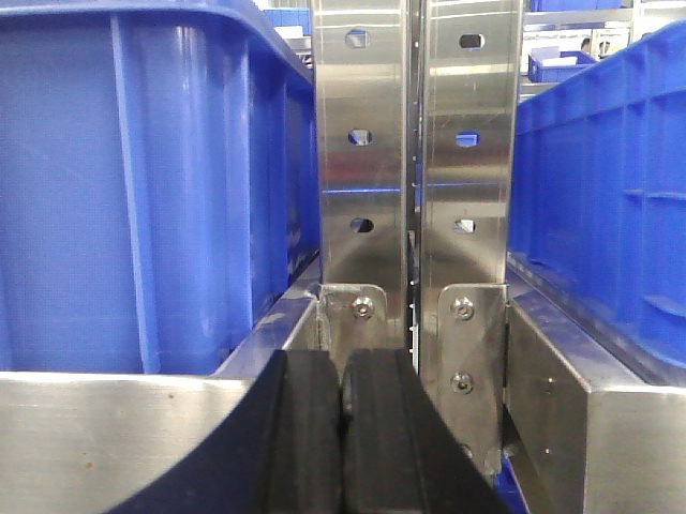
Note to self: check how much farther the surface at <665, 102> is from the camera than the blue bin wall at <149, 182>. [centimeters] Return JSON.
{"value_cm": 4.1}

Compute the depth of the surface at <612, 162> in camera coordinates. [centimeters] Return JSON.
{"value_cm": 31.9}

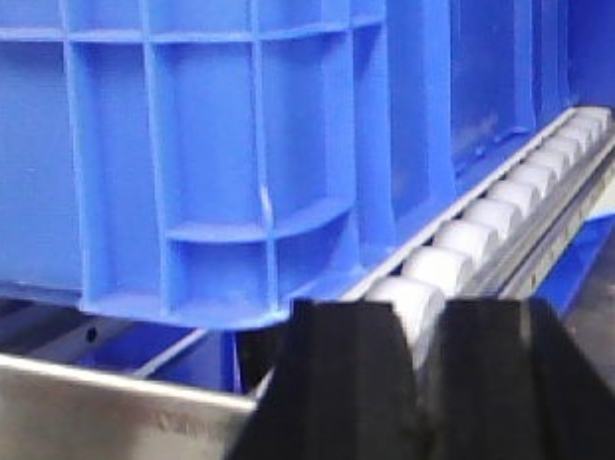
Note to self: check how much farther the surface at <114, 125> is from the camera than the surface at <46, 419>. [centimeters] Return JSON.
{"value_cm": 5.2}

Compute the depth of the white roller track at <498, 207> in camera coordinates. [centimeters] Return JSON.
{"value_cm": 43.4}

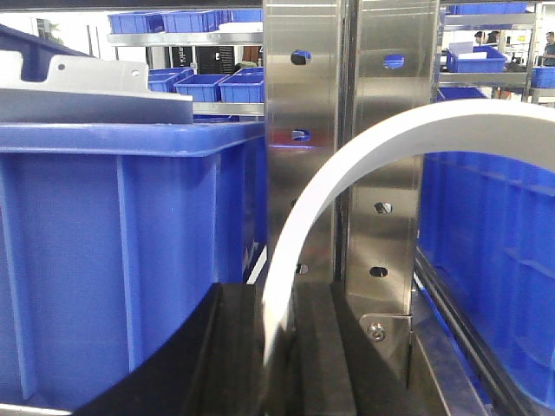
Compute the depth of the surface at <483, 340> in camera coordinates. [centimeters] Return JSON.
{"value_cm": 33.9}

